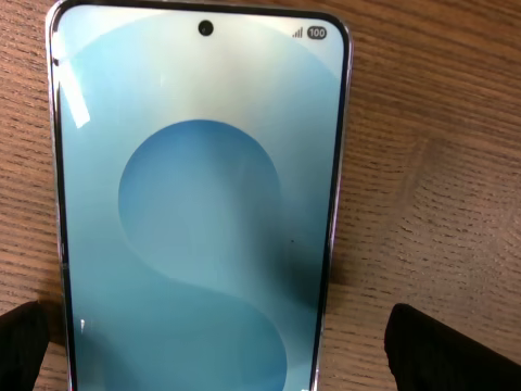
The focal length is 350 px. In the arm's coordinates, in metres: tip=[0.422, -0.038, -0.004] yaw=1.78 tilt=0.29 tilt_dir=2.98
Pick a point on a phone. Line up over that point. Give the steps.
Phone: at (198, 87)
Spot straight below the gripper: (216, 309)
Gap right in the picture ≈ -0.006 m
Gap up in the picture ≈ 0.060 m
Picture right, in the arm's axes = (cos(yaw), sin(yaw)) = (cos(1.78), sin(1.78)) = (-0.208, 0.978)
Picture up, in the arm's axes = (-sin(yaw), cos(yaw)) = (-0.978, -0.208)
Move = gap right · picture right + gap up · picture up = -0.006 · (-0.208, 0.978) + 0.060 · (-0.978, -0.208) = (-0.057, -0.018) m
Target = tip + move = (0.422, -0.038) + (-0.057, -0.018) = (0.365, -0.056) m
Length of the move = √((-0.057)² + (-0.018)²) = 0.060 m
Lined up already (within 0.02 m)? 0.060 ≥ 0.02, so no
